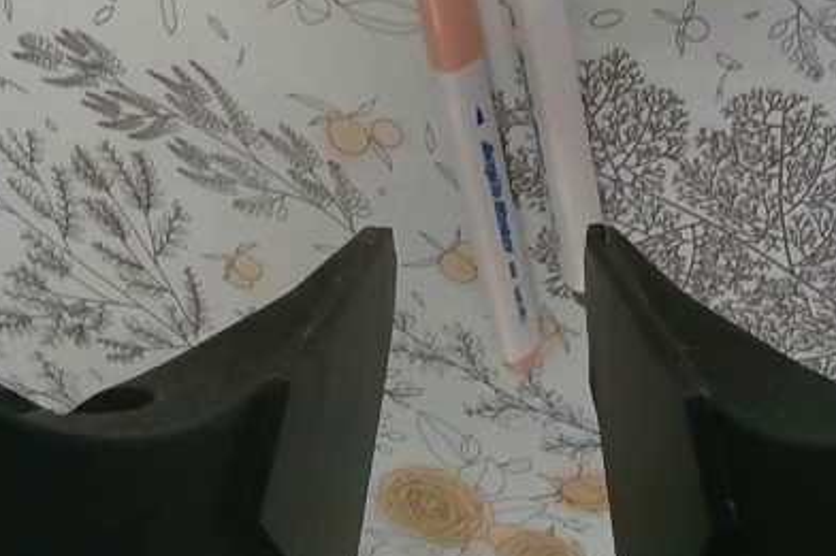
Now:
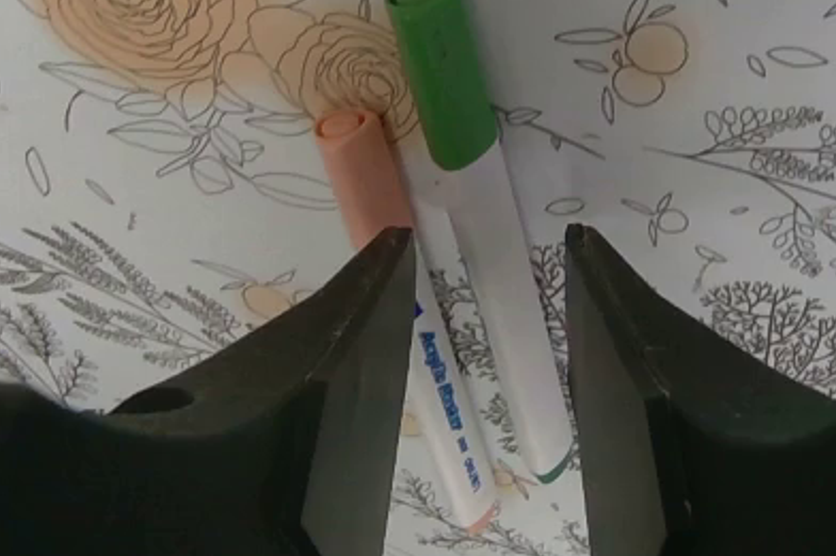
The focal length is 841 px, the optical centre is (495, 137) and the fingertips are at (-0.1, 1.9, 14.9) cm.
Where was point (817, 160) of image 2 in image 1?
out of view
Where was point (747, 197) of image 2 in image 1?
[757, 1]
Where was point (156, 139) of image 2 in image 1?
out of view
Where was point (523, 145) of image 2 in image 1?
out of view
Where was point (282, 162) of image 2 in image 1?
out of view
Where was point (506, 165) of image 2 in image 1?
out of view
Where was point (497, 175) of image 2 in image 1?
out of view
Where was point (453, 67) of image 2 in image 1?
out of view
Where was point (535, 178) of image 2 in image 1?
out of view
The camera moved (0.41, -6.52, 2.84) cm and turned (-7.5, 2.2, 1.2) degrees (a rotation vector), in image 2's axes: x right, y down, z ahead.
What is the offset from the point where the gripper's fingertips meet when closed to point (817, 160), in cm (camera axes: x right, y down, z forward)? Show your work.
Same point in image 1: out of view, so can't triangulate
Depth by eye ≈ 14.3 cm
Right of the camera = (x - centre x) * depth / focal length = (817 - 495) * 14.3 / 841 = 5.5 cm
Down from the camera = (y - centre y) * depth / focal length = (160 - 137) * 14.3 / 841 = 0.4 cm
Offset = (right, down, depth) - fingertips = (5.5, 0.4, 14.3) - (-0.1, 1.9, 14.9) = (5.6, -1.5, -0.6) cm
Between the fingers? no
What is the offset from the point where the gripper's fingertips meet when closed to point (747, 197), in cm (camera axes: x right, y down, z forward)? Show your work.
Same point in image 1: (757, 1)
Lens distortion: small
Corrected for the turn = (757, 1) rotated by (7.5, -2.2, -1.2) degrees = (725, -118)
Disparity in y = -118 - 197 = -315 px
Pixels from centre = -118 - 137 = -255 px
Depth = (focal length * move down - pixels from centre * move ahead) / disparity = (841 * (-6.52) - (-255) * 2.84) / (-315) = (-5483.32 - (-724.2)) / (-315) = -4759.12 / (-315) = 15.1 cm
Right of the camera = (x - centre x) * depth / focal length = (747 - 495) * 15.1 / 841 = 4.5 cm
Down from the camera = (y - centre y) * depth / focal length = (197 - 137) * 15.1 / 841 = 1.1 cm
Offset = (right, down, depth) - fingertips = (4.5, 1.1, 15.1) - (-0.1, 1.9, 14.9) = (4.6, -0.8, 0.2) cm
Between the fingers? maybe
